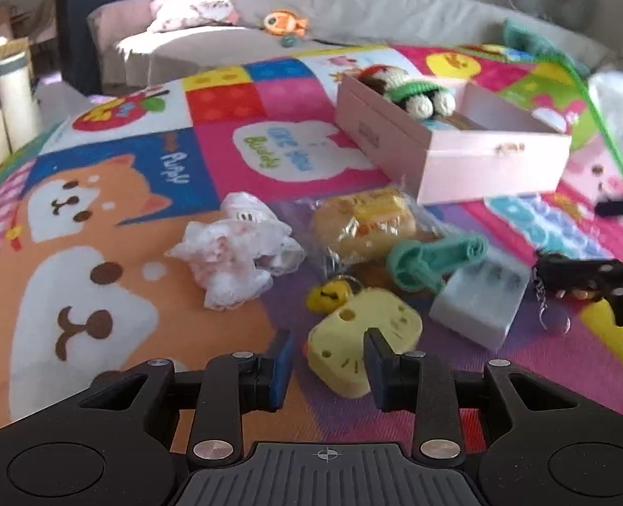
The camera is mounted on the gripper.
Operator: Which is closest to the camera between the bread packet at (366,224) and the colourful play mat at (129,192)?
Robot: bread packet
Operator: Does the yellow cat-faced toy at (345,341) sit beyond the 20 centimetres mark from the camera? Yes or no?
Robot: No
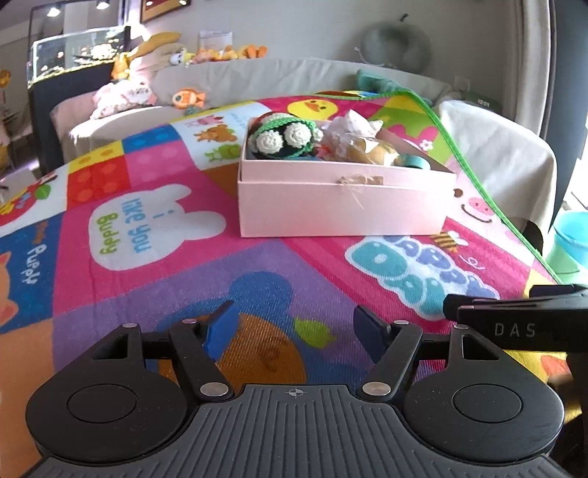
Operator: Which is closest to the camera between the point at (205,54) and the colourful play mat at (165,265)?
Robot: colourful play mat at (165,265)
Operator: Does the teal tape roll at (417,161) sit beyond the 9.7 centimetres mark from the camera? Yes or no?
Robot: Yes
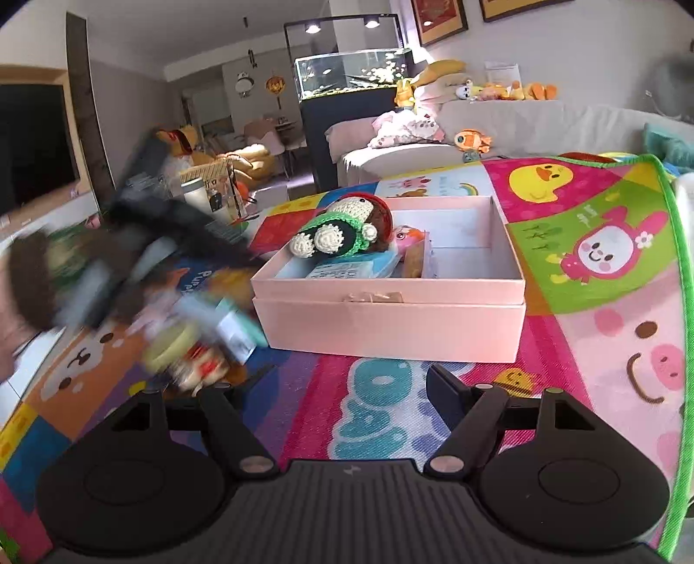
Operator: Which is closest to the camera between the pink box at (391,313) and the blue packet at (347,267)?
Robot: pink box
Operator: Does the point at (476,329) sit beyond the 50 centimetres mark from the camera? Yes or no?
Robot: No
